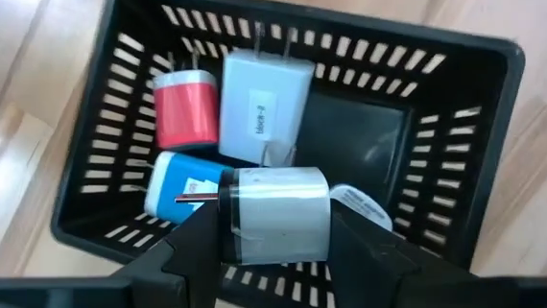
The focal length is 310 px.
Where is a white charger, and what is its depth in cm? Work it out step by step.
Location: (266, 78)
Edge pixels: (247, 160), (272, 53)
Apparent size = sqrt((272 - 247)^2 + (160 - 53)^2) = 110 px
True size: about 4.7 cm
Depth = focal length * true size / apparent size = 310 * 4.7 / 110 = 13.2 cm
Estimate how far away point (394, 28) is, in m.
0.106
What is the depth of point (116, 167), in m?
0.148
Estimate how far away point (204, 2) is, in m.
0.118
